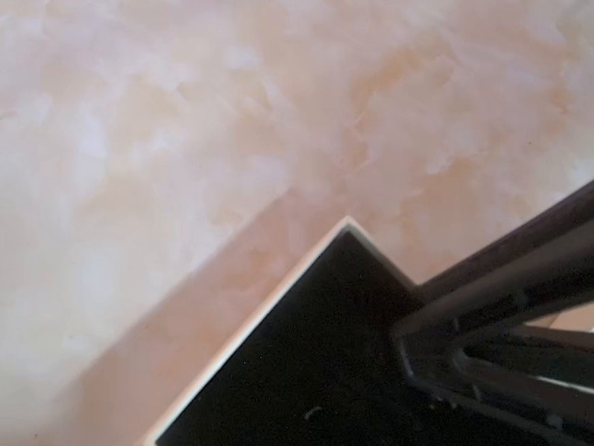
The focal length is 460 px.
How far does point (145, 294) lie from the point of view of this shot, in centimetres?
About 14.0 centimetres
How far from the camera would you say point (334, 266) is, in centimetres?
About 16.5 centimetres
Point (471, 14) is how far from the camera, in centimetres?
About 27.9 centimetres
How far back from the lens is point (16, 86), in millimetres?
About 151 millimetres
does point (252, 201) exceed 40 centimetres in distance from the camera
No
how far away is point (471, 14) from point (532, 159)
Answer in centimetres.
About 8.5 centimetres
